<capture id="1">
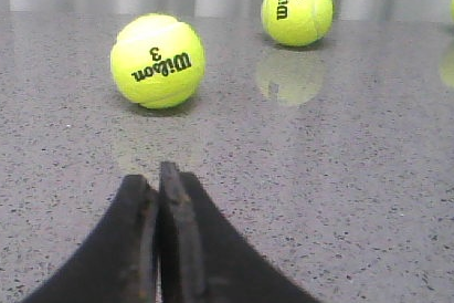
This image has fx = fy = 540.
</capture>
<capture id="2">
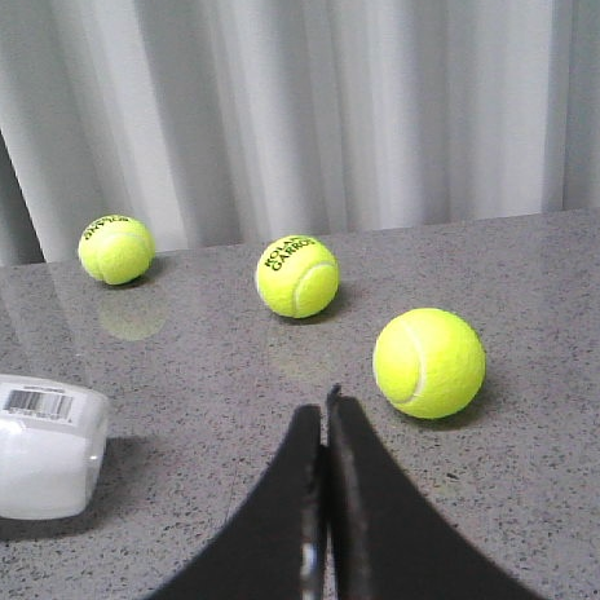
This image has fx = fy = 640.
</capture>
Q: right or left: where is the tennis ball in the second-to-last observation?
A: left
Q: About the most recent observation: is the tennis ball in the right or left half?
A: right
